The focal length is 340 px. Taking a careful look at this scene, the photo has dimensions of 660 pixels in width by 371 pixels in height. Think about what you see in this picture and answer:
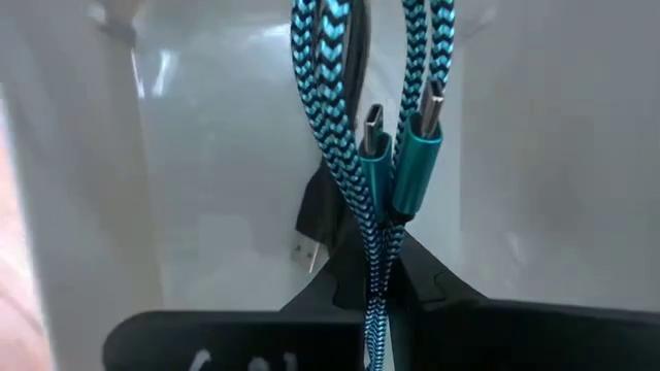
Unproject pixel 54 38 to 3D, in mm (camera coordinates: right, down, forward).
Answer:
(-71, -38, 84)

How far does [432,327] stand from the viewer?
5.8 centimetres

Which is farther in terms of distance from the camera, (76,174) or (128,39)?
(128,39)

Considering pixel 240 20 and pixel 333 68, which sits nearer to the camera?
pixel 333 68

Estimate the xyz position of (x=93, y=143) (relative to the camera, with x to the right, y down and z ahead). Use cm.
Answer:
(-7.0, -1.3, 9.7)

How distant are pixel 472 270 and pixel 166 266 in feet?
0.410

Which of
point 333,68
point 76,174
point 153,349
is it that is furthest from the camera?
point 76,174

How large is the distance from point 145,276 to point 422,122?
11.1cm

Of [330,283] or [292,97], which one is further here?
[292,97]

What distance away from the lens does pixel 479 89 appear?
0.126m

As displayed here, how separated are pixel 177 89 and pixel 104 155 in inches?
1.37

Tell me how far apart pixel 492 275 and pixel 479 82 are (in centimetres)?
8.0

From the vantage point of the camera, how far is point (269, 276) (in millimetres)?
138

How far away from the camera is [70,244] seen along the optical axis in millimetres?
86

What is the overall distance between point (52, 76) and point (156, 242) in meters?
0.067

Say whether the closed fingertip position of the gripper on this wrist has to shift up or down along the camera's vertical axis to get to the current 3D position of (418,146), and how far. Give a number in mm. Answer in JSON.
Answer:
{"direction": "up", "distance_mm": 27}

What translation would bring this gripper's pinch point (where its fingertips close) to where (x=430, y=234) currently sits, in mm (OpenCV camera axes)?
(30, 2, 34)

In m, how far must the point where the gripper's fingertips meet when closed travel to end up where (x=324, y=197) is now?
0.030

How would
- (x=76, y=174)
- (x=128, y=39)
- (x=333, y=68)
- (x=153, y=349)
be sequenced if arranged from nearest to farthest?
1. (x=153, y=349)
2. (x=333, y=68)
3. (x=76, y=174)
4. (x=128, y=39)

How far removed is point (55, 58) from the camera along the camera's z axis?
3.31 inches

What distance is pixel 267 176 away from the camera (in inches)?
5.17

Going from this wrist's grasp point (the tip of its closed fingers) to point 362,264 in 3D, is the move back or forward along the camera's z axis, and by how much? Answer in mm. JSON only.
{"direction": "back", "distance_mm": 30}

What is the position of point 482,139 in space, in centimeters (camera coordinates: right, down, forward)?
(5.8, -1.8, 13.0)

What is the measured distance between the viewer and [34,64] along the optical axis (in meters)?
0.077

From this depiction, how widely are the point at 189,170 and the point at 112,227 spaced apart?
33mm

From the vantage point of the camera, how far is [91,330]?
9.1 cm

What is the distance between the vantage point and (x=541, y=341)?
0.112ft
